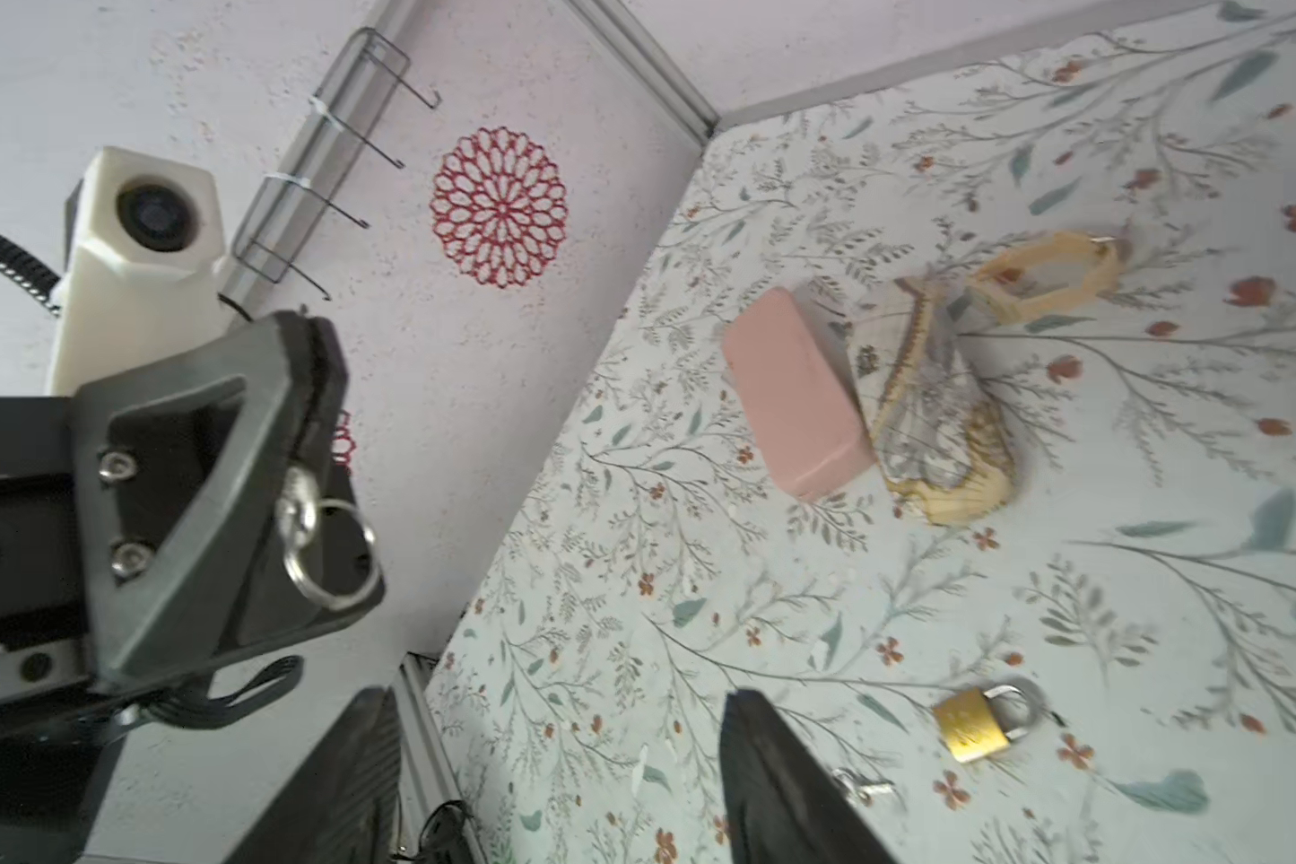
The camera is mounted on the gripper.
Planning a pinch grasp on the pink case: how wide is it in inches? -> For the pink case, the width is 2.6 inches.
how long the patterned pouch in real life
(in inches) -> From one end to the other, the patterned pouch is roughly 5.8 inches.
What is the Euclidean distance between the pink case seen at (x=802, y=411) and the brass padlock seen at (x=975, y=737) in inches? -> The distance separating the pink case seen at (x=802, y=411) and the brass padlock seen at (x=975, y=737) is roughly 7.4 inches.
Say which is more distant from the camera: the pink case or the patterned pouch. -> Measured from the camera, the farther of the pink case and the patterned pouch is the pink case.
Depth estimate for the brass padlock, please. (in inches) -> Looking through the camera, the brass padlock is about 10.9 inches away.
